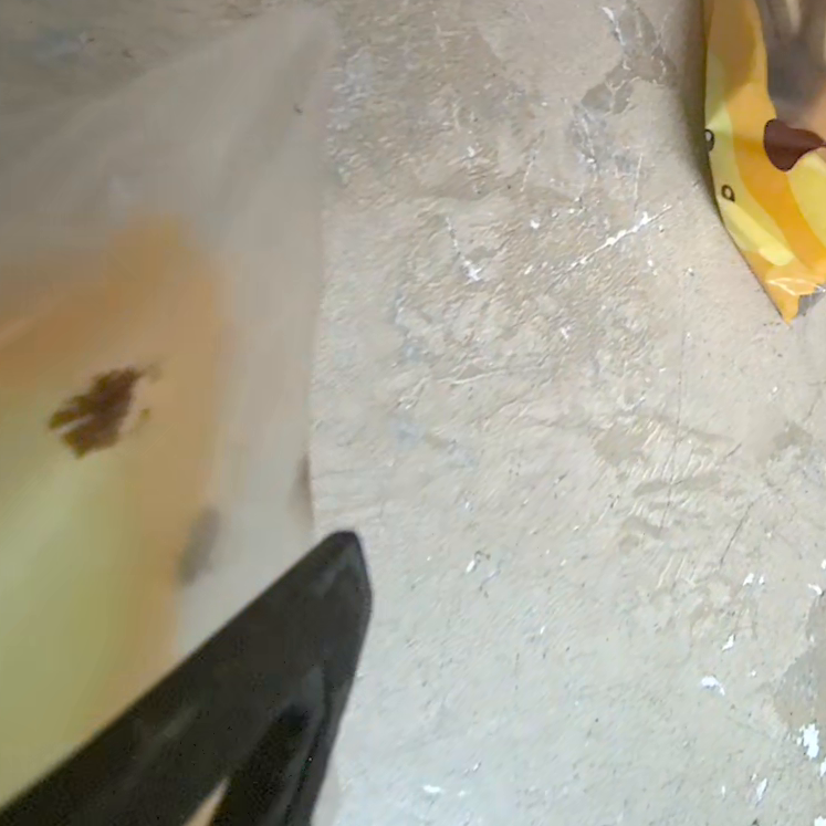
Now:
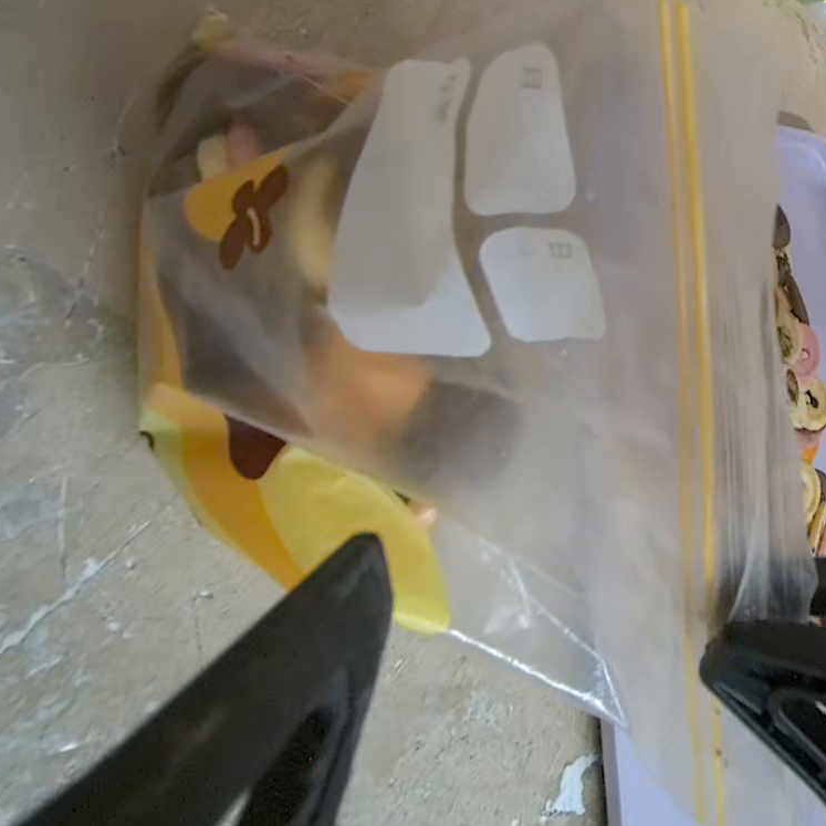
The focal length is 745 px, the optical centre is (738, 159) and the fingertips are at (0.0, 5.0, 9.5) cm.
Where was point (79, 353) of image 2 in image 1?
[654, 79]
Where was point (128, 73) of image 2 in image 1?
out of view
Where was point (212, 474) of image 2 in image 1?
[754, 163]
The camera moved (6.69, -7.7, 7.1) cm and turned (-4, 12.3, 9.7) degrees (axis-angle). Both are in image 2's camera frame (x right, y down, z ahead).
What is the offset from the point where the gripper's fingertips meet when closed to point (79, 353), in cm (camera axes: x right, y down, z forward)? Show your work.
Same point in image 1: (654, 79)
Lens distortion: small
Without the rotation = (654, 79) rotated by (4, -12.3, -9.7) degrees = (466, 51)
Shift in x = 466 − 79 = 387 px
Pixels from centre = 466 − 738 = -272 px
Depth = (focal length × move right − pixels from centre × move ahead) / shift = (745 × 6.69 − (-272) × 7.1) / 387 = (4984.05 − (-1931.2)) / 387 = 6915.25 / 387 = 17.9 cm
Right of the camera ≈ -15.9 cm
Down from the camera ≈ 4.4 cm
From the fingertips = (right, down, depth) − fingertips = (-15.9, 4.4, 17.9) − (0.0, 5.0, 9.5) = (-15.9, -0.6, 8.4) cm
Is that point where the fingertips would close? no
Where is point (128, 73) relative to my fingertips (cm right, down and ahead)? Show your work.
Same point in image 1: out of view, so can't triangulate
Depth by eye ≈ 19.5 cm
Right of the camera ≈ -16.0 cm
Down from the camera ≈ -2.1 cm
From the fingertips = (right, down, depth) − fingertips = (-16.0, -2.1, 19.5) − (0.0, 5.0, 9.5) = (-16.0, -7.1, 10.0) cm
Is that point where the fingertips would close? no
